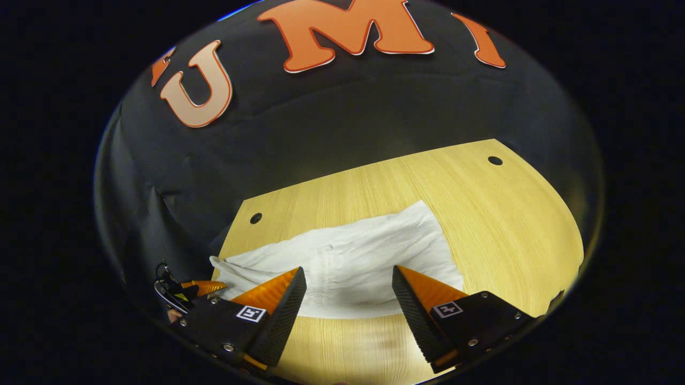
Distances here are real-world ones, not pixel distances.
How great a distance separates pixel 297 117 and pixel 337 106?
125mm

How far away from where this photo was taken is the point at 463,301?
0.067 meters

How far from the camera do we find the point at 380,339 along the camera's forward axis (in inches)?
9.09

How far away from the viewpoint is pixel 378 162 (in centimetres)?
62.5

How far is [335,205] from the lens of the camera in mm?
550

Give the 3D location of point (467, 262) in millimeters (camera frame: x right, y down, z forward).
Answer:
(256, 121, 267)

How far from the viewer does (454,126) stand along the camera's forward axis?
17.24 inches

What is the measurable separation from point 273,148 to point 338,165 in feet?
0.820

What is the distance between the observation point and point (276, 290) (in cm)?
10.7

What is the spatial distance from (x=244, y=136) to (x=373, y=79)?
0.458 meters

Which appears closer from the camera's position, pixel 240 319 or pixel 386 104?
pixel 240 319

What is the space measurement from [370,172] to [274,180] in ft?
1.328

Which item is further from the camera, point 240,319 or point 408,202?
point 408,202

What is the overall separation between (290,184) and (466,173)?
26.51 inches

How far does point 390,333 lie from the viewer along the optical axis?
0.767 feet

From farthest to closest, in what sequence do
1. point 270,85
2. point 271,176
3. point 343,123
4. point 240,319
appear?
1. point 271,176
2. point 343,123
3. point 270,85
4. point 240,319

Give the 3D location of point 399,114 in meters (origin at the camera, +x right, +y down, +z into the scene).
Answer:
(0.179, -0.319, 0.429)

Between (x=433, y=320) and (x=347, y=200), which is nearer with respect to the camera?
(x=433, y=320)

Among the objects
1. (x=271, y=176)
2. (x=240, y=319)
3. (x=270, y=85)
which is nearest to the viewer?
(x=240, y=319)

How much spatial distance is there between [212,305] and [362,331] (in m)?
0.304

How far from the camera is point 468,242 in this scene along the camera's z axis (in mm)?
295

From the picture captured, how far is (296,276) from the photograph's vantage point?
13.2cm

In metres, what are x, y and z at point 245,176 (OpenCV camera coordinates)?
(-0.408, -0.165, 0.685)
